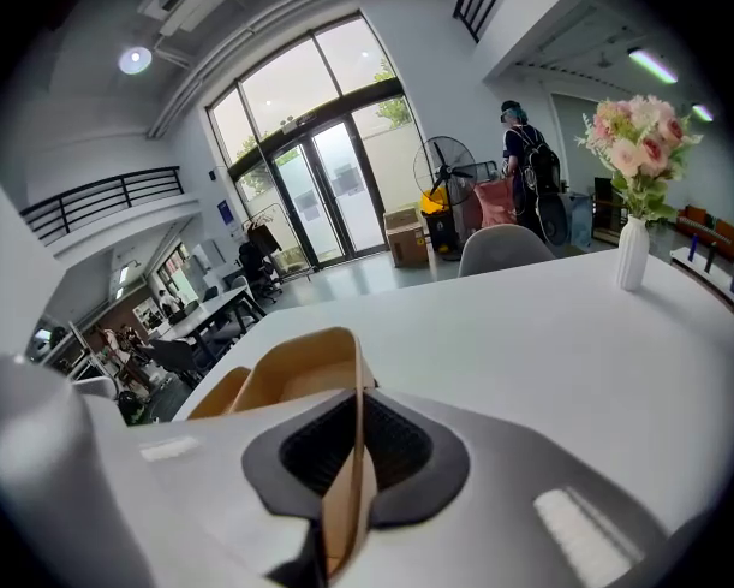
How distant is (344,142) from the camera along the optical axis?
2.503 meters

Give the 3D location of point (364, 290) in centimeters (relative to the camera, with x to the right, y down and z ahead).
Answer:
(-3.1, -4.7, 233.1)

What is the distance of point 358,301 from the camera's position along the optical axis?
443mm

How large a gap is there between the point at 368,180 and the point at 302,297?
223.1cm

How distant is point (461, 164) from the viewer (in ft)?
6.005

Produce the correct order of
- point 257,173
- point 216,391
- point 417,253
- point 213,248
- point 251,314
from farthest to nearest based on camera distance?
point 213,248, point 257,173, point 417,253, point 251,314, point 216,391

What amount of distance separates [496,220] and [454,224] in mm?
645

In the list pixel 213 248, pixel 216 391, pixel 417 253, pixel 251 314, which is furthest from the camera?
pixel 213 248

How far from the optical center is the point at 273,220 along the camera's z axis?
3.266 m

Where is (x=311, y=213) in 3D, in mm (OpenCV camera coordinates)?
(-1033, -1526, 3178)

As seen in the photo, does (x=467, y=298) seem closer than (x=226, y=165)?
Yes

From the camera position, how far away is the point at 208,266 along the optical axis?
3328 mm

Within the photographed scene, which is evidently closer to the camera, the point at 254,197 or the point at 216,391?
the point at 216,391

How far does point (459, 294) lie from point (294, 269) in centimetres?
402.3

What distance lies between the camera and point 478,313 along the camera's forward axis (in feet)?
0.900

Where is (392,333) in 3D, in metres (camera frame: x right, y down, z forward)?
(0.043, 0.068, 0.305)

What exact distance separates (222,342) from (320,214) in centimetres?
271.7

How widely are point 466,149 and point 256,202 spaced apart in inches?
147.34

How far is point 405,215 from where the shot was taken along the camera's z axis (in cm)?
257.8

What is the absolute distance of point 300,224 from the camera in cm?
330.1

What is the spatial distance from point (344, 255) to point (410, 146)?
2.270m

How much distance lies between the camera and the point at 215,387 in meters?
0.232

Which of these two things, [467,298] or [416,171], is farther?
[416,171]
